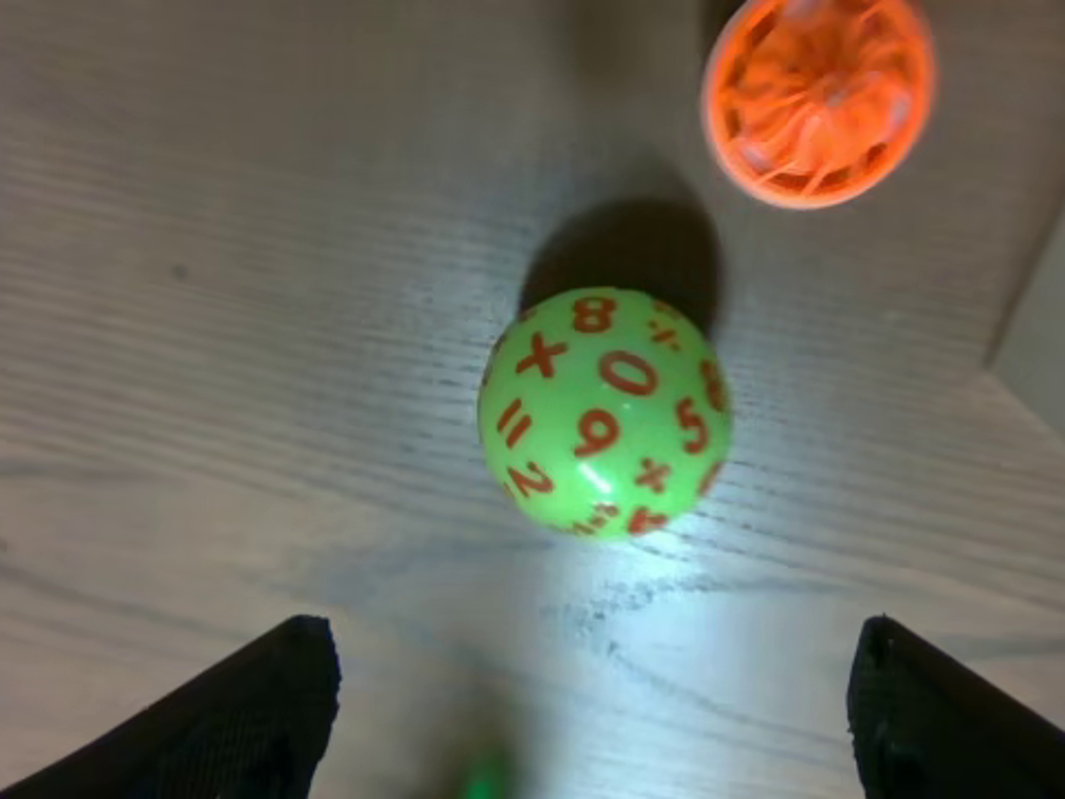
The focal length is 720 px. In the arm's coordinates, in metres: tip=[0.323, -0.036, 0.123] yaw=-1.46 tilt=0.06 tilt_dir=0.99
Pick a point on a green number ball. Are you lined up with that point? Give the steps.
Green number ball: pixel (606, 400)
Where the gripper would land: (590, 423)
Error right in the picture ≈ 0.004 m
Error up in the picture ≈ 0.005 m
Picture right, in the arm's axes = (cos(yaw), sin(yaw)) = (cos(-1.46), sin(-1.46)) = (0.111, -0.994)
Picture up, in the arm's axes = (-sin(yaw), cos(yaw)) = (0.994, 0.111)
Move = error right · picture right + error up · picture up = 0.004 · (0.111, -0.994) + 0.005 · (0.994, 0.111) = (0.005, -0.003) m
Goal = tip + move = (0.323, -0.036) + (0.005, -0.003) = (0.328, -0.039) m
Length of the move = √(0.005² + (-0.003)²) = 0.006 m
Lined up (within 0.02 m)? 0.006 < 0.02, so yes
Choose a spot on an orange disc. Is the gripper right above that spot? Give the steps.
Orange disc: pixel (819, 81)
Where the gripper would land: (590, 423)
Error right in the picture ≈ 0.049 m
Error up in the picture ≈ 0.070 m
Picture right, in the arm's axes = (cos(yaw), sin(yaw)) = (cos(-1.46), sin(-1.46)) = (0.111, -0.994)
Picture up, in the arm's axes = (-sin(yaw), cos(yaw)) = (0.994, 0.111)
Move = error right · picture right + error up · picture up = 0.049 · (0.111, -0.994) + 0.070 · (0.994, 0.111) = (0.075, -0.041) m
Goal = tip + move = (0.323, -0.036) + (0.075, -0.041) = (0.398, -0.077) m
Length of the move = √(0.075² + (-0.041)²) = 0.085 m
Lined up (within 0.02 m)? 0.085 ≥ 0.02, so no
